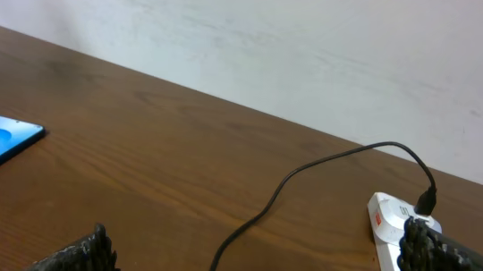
The distance from the camera to the phone near (0,136) is 349 mm.
I need to move sideways to line up with the phone near (0,136), and the move is 306 mm left.
